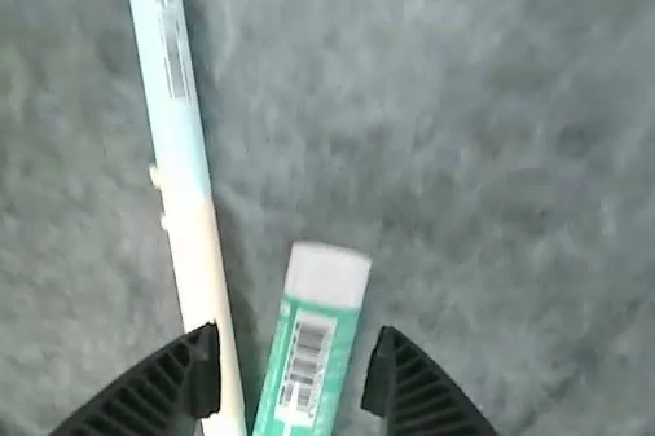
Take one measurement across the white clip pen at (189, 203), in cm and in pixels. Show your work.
True span ≈ 1.2 cm
Opposite edges: (165, 207), (211, 200)
Span in the image = sqrt((211 - 165)^2 + (207 - 200)^2) = 47 px
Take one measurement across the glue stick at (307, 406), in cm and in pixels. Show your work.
True span ≈ 1.9 cm
Opposite edges: (261, 396), (334, 413)
Span in the image = sqrt((334 - 261)^2 + (413 - 396)^2) = 75 px
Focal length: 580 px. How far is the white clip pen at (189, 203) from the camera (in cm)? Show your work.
Depth = focal length * true span / span in the image = 580 * 1.2 / 47 = 14.8 cm
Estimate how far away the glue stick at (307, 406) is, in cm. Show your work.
Depth = focal length * true span / span in the image = 580 * 1.9 / 75 = 14.7 cm
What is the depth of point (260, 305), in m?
0.155
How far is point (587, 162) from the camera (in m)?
0.149
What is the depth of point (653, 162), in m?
0.149
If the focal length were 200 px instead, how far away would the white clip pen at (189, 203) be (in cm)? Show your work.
Depth = focal length * true span / span in the image = 200 * 1.2 / 47 = 5.1 cm
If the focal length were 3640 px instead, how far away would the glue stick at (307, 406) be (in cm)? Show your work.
Depth = focal length * true span / span in the image = 3640 * 1.9 / 75 = 92.2 cm
